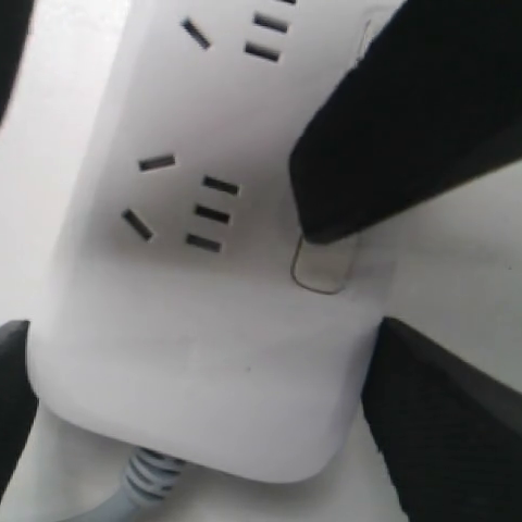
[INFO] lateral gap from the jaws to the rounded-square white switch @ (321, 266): right by 2.4 cm
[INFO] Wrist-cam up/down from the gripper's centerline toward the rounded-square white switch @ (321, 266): up
